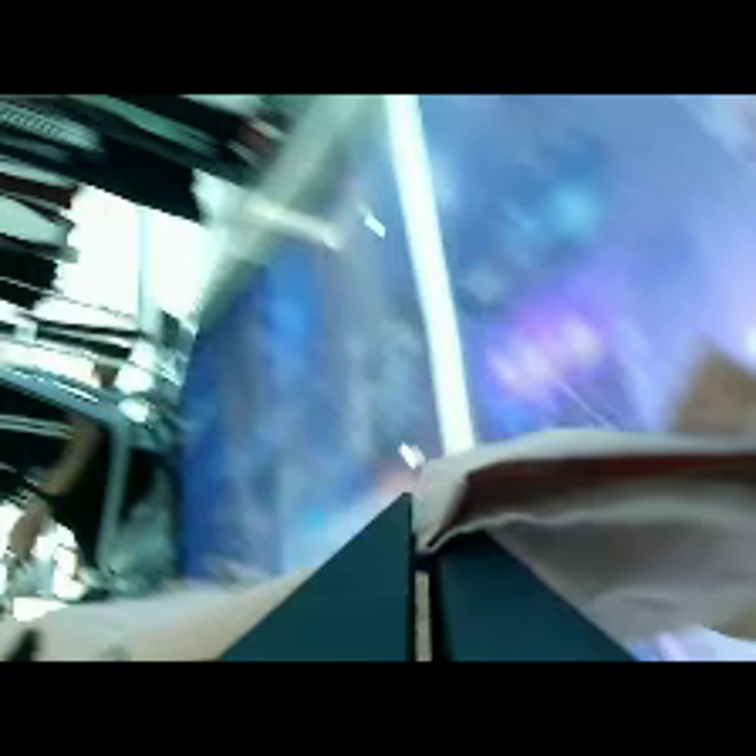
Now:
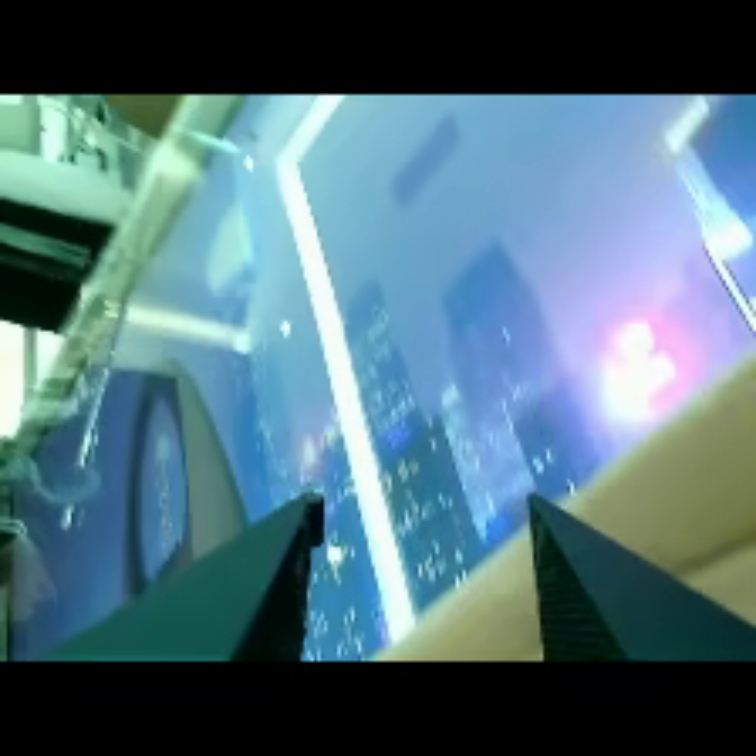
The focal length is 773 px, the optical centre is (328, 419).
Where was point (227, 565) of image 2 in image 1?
on the gripper
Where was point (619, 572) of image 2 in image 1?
on the gripper
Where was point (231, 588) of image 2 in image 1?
on the gripper
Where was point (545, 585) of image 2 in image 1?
on the gripper
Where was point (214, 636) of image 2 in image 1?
on the gripper
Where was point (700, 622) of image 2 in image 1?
on the gripper
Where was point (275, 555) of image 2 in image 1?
on the gripper
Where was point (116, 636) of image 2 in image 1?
on the gripper
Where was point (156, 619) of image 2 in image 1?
on the gripper
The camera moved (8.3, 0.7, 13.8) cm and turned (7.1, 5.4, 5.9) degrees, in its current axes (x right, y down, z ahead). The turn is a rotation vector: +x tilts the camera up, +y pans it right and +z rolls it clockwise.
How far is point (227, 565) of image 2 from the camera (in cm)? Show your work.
In image 1: it moves with the camera, so can't triangulate
Depth: about 12.7 cm
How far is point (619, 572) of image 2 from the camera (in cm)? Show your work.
In image 1: it moves with the camera, so can't triangulate
Depth: about 12.4 cm
